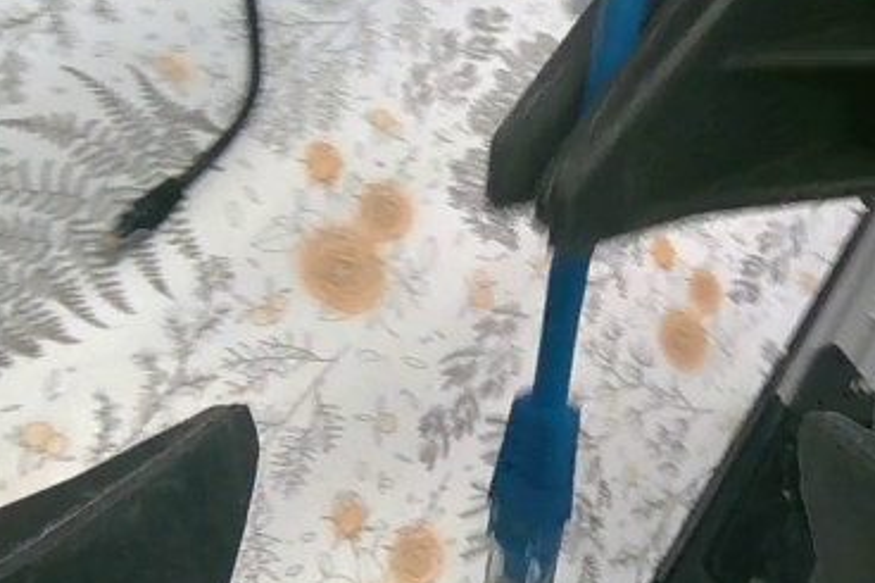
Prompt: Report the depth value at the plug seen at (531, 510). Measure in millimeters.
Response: 156mm

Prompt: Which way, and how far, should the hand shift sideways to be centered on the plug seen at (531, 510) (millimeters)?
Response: Right by 1mm

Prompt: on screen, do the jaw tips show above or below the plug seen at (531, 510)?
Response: Above

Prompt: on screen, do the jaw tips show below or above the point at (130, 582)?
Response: Above

